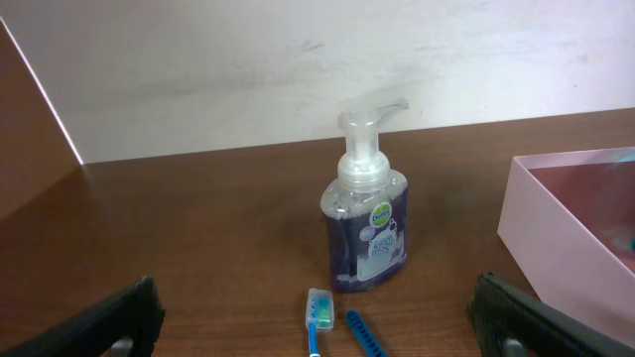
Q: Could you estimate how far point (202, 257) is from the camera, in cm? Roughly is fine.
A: Its depth is about 37 cm.
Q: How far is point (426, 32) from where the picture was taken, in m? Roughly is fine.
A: Close to 0.53 m.
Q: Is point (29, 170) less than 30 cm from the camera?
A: no
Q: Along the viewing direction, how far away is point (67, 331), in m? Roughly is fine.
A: It's about 0.06 m away.
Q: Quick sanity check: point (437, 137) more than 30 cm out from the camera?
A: yes
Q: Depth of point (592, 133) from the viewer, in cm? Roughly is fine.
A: 51 cm from the camera.
